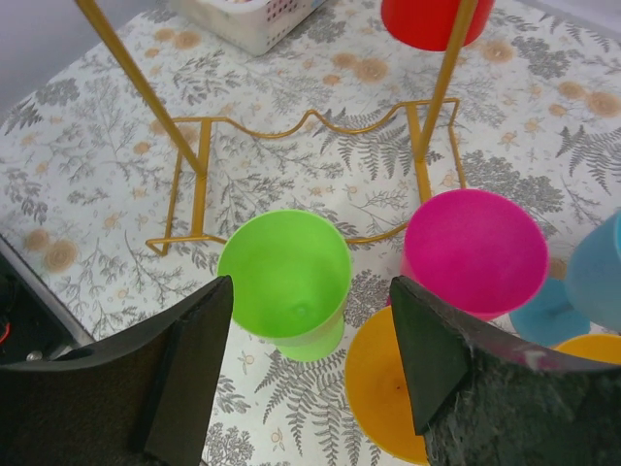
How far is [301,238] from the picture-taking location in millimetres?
272

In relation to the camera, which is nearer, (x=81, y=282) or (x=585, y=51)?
(x=81, y=282)

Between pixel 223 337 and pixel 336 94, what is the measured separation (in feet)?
1.408

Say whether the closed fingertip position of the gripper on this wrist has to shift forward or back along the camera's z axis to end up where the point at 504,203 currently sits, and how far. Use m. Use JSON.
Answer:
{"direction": "forward", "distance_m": 0.090}

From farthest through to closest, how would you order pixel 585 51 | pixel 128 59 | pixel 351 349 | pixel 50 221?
pixel 585 51 > pixel 50 221 > pixel 128 59 > pixel 351 349

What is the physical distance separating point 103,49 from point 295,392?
1.857 ft

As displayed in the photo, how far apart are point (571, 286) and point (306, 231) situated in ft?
0.643

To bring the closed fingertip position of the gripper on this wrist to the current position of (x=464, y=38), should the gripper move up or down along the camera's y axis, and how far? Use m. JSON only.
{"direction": "up", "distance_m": 0.154}

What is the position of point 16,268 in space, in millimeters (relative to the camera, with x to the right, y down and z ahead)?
(-339, 35, 429)

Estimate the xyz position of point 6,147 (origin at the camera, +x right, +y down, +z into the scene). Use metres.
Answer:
(-0.413, -0.121, 0.504)

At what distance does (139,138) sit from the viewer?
49.4 cm

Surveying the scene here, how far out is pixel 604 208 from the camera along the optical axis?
0.409 meters

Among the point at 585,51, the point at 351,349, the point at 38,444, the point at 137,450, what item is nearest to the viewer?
the point at 38,444

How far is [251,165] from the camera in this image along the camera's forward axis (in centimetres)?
46.3

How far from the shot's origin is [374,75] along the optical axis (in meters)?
0.508

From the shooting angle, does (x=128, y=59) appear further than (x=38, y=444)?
Yes

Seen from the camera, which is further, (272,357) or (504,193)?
(504,193)

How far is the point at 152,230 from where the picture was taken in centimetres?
43.7

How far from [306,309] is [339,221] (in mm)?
126

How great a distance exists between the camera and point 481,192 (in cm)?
24.1

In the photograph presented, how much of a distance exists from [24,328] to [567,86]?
0.692 metres

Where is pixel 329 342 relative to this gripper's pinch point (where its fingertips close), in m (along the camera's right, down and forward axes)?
(0.015, 0.081, 0.213)

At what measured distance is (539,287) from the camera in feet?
0.704

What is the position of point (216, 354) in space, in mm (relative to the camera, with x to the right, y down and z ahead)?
(-33, 40, 129)

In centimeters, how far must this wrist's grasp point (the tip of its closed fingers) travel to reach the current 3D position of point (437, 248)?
16.0

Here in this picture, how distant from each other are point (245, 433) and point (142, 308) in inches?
6.62

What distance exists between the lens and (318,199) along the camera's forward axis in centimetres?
43.7
